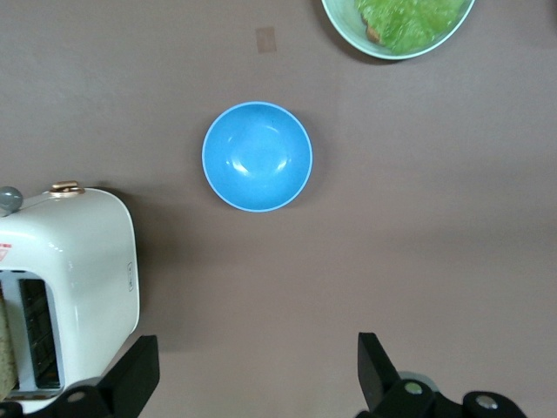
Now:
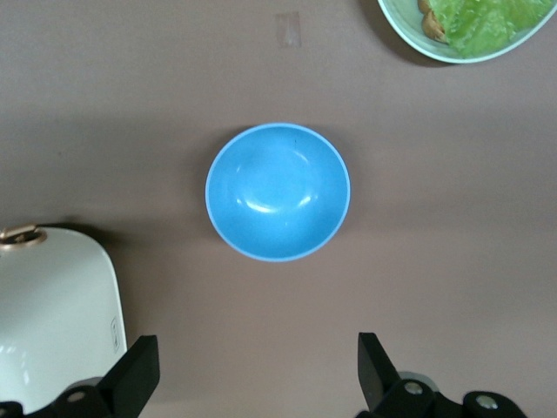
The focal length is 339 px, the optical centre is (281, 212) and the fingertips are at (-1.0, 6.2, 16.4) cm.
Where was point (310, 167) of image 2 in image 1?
[284, 140]
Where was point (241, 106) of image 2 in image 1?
[232, 95]
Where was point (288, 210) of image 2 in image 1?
[268, 173]
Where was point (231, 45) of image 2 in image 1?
[223, 52]
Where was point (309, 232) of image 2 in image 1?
[284, 189]
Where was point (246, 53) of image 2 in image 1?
[235, 57]
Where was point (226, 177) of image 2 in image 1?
[218, 145]
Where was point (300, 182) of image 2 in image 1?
[277, 151]
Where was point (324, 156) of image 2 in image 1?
[294, 131]
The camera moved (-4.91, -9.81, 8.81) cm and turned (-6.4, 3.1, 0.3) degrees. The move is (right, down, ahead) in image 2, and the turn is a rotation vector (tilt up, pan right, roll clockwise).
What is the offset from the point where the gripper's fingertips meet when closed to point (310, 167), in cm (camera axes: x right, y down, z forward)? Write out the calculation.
Match in image 1: (284, 140)
Lens distortion: small
With the camera's turn undone = (284, 140) rotated by (6.4, -3.1, -0.3) degrees = (265, 99)
Shift in y = 99 − 167 = -68 px
Pixels from centre = 99 − 212 = -113 px
Depth = (focal length × move down − pixels from centre × move ahead) ÷ shift = (339 × (-9.81) − (-113) × 8.81) ÷ (-68) = (-3325.59 − (-995.53)) ÷ (-68) = -2330.06 ÷ (-68) = 34.3 cm
Right of the camera = (x − centre x) × depth ÷ focal length = (310 − 281) × 34.3 ÷ 339 = 2.9 cm
Down from the camera = (y − centre y) × depth ÷ focal length = (167 − 212) × 34.3 ÷ 339 = -4.6 cm
From the fingertips = (right, down, depth) − fingertips = (2.9, -4.6, 34.3) − (-1.0, 6.2, 16.4) = (3.9, -10.8, 17.9) cm
Is that point where the fingertips would close? no
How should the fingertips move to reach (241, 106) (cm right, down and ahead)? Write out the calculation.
Match in image 1: (232, 95)
Lens distortion: small
With the camera's turn undone = (232, 95) rotated by (6.4, -3.1, -0.3) degrees = (210, 50)
Shift in y = 50 − 106 = -56 px
Pixels from centre = 50 − 212 = -162 px
Depth = (focal length × move down − pixels from centre × move ahead) ÷ shift = (339 × (-9.81) − (-162) × 8.81) ÷ (-56) = (-3325.59 − (-1427.22)) ÷ (-56) = -1898.37 ÷ (-56) = 33.9 cm
Right of the camera = (x − centre x) × depth ÷ focal length = (241 − 281) × 33.9 ÷ 339 = -4.0 cm
Down from the camera = (y − centre y) × depth ÷ focal length = (106 − 212) × 33.9 ÷ 339 = -10.6 cm
From the fingertips = (right, down, depth) − fingertips = (-4.0, -10.6, 33.9) − (-1.0, 6.2, 16.4) = (-3.0, -16.8, 17.5) cm
Is that point where the fingertips would close? no
